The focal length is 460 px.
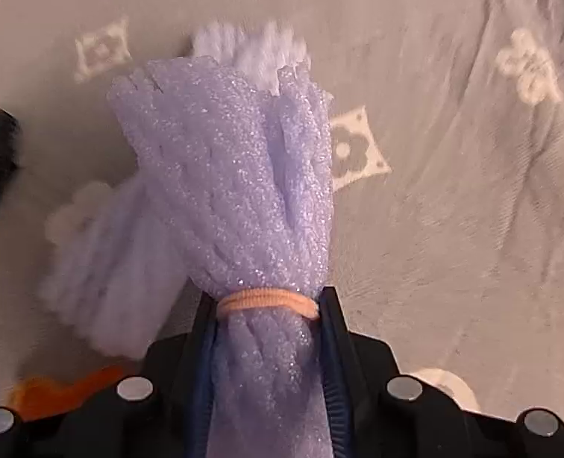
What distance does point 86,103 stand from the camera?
217mm

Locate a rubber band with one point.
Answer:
(267, 302)

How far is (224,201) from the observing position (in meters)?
0.109

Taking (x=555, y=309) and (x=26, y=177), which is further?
(x=26, y=177)

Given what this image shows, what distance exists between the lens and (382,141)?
0.662 ft

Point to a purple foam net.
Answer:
[252, 239]

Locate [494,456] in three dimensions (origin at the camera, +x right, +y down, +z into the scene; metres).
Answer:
(0.038, 0.042, 0.069)

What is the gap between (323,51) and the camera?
8.48 inches

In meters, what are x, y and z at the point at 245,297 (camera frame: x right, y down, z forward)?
(-0.008, 0.016, 0.103)

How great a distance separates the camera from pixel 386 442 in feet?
0.240

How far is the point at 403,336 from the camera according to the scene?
171 mm

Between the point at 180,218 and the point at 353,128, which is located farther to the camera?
the point at 353,128

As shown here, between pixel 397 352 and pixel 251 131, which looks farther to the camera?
pixel 397 352

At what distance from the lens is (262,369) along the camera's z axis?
0.101 m

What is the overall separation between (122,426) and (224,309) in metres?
0.039

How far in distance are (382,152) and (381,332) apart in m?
0.079

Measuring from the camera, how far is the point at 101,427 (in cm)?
6.9

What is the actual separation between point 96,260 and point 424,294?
12.7cm

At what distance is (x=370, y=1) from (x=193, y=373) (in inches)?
8.45
